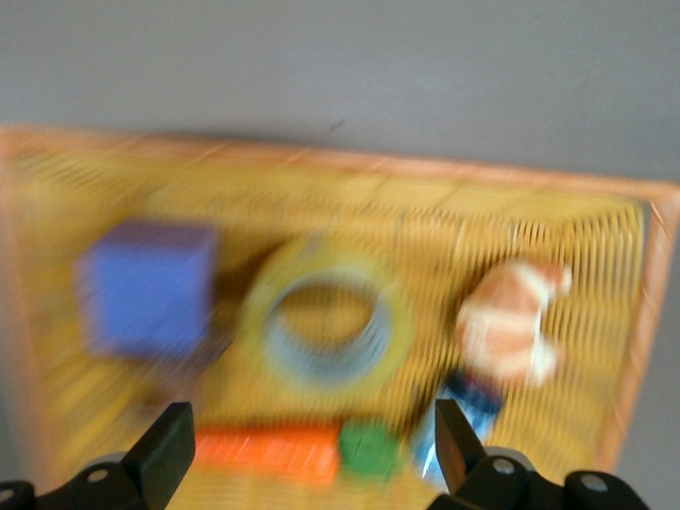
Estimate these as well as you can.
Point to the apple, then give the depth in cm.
I can't spot any apple.

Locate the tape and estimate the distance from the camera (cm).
column 327, row 322, 31 centimeters

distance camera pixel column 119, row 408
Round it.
30 centimeters

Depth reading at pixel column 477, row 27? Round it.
26 centimeters

